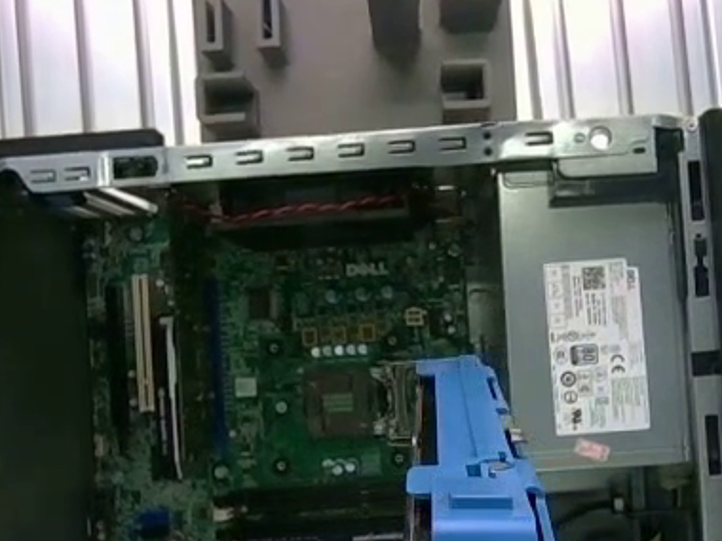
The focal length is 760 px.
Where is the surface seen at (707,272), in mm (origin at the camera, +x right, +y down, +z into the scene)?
(152, 1, 318)

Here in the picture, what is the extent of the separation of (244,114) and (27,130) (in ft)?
0.534

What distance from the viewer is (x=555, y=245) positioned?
335mm

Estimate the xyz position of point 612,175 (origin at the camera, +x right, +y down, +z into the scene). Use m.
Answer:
(0.111, -0.042, 0.326)

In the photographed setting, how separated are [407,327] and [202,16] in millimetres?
247

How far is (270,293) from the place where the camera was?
0.487 m

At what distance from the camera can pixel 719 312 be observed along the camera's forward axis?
1.035ft

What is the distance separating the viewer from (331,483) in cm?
47.1

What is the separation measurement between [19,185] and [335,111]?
8.23 inches

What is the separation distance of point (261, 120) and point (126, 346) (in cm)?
17.0

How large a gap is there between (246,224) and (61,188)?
0.260ft

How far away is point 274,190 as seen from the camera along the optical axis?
13.63 inches

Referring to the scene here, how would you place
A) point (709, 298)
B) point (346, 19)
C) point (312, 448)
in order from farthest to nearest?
point (346, 19)
point (312, 448)
point (709, 298)

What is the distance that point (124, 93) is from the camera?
527 mm

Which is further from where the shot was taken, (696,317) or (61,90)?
(61,90)

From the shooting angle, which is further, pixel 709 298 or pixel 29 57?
pixel 29 57

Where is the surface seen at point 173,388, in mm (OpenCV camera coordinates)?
(-101, 64, 415)

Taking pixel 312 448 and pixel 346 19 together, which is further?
pixel 346 19

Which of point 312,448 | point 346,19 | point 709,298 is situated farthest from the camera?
point 346,19

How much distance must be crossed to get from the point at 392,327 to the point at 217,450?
13.5 cm

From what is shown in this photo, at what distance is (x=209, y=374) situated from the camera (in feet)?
1.512

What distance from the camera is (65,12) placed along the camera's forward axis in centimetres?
53.5

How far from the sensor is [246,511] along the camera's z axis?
18.43 inches
